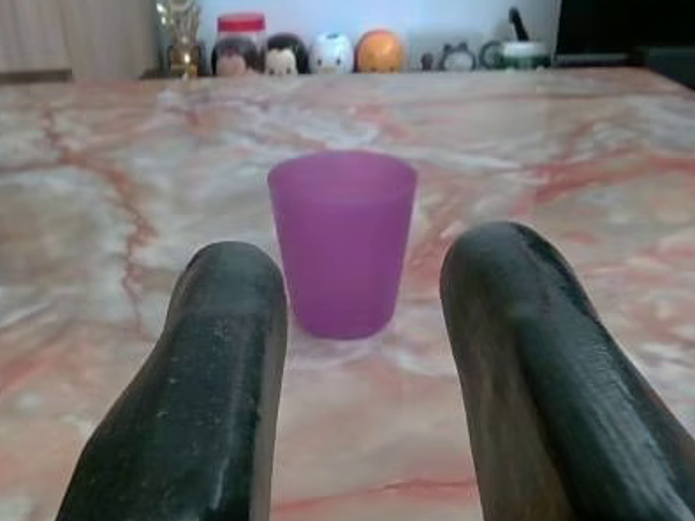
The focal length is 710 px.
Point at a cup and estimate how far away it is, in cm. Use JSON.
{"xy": [343, 243], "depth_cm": 33.4}
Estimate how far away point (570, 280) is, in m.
0.091
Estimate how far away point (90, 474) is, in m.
0.062
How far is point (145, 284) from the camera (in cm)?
43.0
